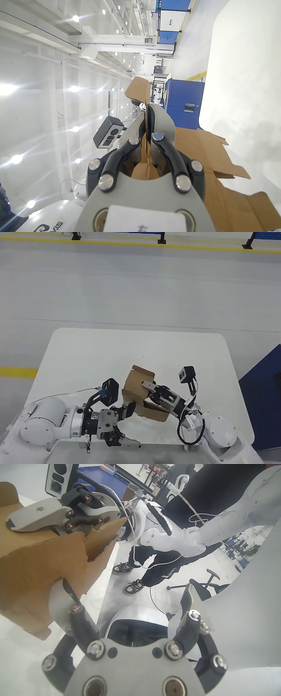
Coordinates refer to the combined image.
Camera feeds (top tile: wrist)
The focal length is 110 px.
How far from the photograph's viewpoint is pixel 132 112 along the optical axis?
24.686 feet

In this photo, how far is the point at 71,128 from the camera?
161.38 inches

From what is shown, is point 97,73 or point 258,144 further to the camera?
point 97,73

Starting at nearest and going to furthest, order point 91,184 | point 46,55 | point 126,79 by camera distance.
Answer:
point 91,184
point 46,55
point 126,79

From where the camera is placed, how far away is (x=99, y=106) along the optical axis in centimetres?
563.3

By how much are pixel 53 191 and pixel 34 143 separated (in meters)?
1.868

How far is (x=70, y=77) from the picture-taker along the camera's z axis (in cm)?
397.8

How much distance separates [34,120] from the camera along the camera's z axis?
292.5cm

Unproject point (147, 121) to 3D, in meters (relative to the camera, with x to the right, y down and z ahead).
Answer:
(0.004, 0.010, 0.114)

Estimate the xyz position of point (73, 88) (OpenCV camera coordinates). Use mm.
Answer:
(-2875, -930, 4114)

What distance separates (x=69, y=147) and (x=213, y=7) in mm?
6043

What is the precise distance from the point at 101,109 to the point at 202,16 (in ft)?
18.126

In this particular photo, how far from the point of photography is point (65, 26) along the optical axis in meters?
3.343

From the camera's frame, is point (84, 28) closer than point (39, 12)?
No

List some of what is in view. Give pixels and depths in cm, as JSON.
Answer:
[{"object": "carton", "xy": [140, 92], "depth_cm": 12.9}]

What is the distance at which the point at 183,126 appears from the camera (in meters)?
1.227

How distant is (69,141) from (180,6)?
6419 millimetres

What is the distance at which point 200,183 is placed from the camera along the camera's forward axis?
0.203 feet
